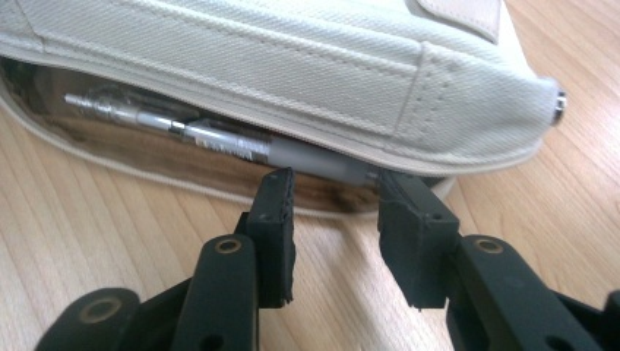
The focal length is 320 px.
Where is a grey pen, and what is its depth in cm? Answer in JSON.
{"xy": [261, 148], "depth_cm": 12.2}
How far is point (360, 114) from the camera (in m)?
0.102
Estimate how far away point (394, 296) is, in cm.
12.5
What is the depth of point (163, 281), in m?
0.123
